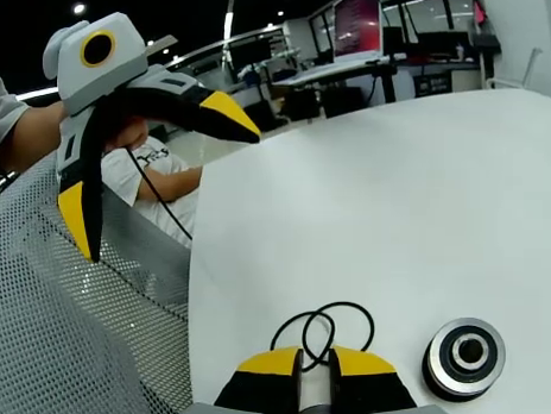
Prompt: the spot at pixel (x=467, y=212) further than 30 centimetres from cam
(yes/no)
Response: No.

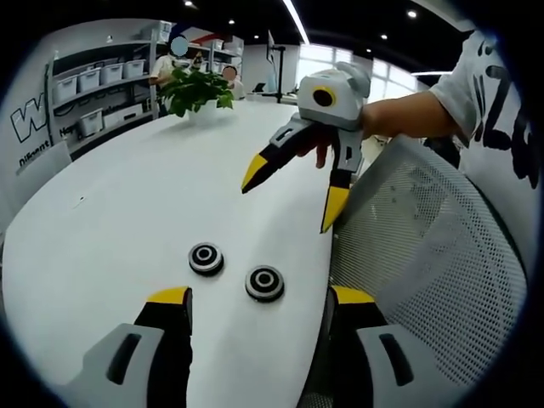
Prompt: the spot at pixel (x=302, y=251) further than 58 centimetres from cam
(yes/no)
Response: No.

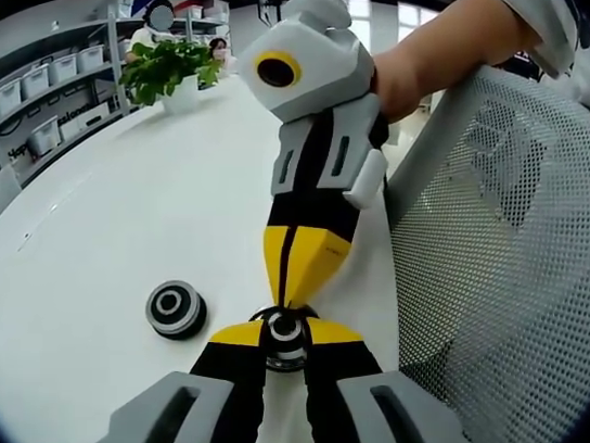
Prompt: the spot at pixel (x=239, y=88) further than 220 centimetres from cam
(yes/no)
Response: No.

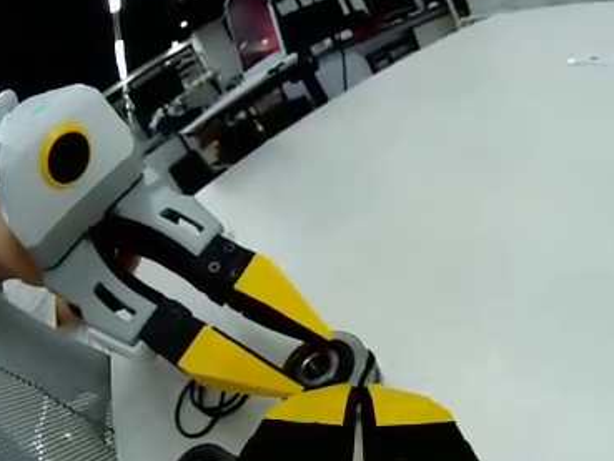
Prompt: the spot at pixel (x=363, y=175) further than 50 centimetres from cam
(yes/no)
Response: No.

